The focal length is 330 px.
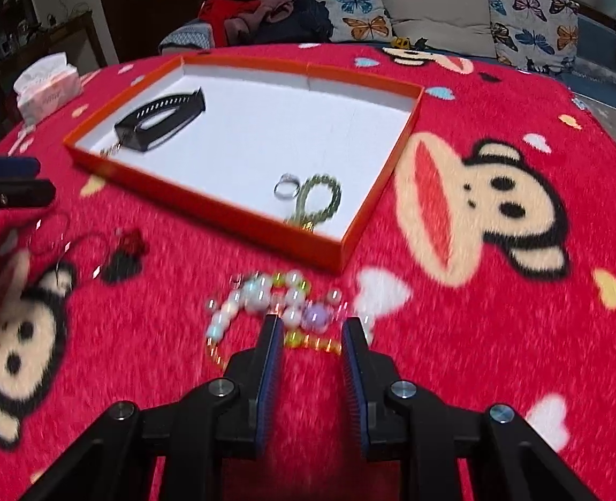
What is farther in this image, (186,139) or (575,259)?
(186,139)

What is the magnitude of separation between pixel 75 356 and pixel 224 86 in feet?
1.018

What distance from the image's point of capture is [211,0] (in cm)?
114.0

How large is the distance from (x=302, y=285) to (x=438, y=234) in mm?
92

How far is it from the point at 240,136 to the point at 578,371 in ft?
0.983

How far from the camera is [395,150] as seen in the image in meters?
0.216

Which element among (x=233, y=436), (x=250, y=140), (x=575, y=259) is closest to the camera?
(x=233, y=436)

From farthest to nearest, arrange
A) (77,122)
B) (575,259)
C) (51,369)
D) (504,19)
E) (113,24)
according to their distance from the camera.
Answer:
1. (113,24)
2. (504,19)
3. (77,122)
4. (575,259)
5. (51,369)

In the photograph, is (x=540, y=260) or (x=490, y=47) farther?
(x=490, y=47)

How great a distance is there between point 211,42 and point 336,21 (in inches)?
23.95

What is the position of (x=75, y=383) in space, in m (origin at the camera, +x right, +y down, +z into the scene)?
(-0.133, 0.078, 0.142)

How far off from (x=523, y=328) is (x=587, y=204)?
0.468 feet

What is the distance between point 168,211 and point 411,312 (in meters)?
0.176

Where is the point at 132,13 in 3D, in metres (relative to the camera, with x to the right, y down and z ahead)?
(-1.385, -1.837, 1.810)

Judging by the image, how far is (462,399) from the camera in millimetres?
132

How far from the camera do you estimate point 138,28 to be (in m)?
1.931

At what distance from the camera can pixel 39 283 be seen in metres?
0.186

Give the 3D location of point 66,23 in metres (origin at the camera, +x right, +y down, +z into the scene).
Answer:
(-1.755, -1.607, 1.446)

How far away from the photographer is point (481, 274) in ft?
0.571

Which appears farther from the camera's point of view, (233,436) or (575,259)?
(575,259)

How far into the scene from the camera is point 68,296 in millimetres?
179

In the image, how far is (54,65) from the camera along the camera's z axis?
38.2 centimetres

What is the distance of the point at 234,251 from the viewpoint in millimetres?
199
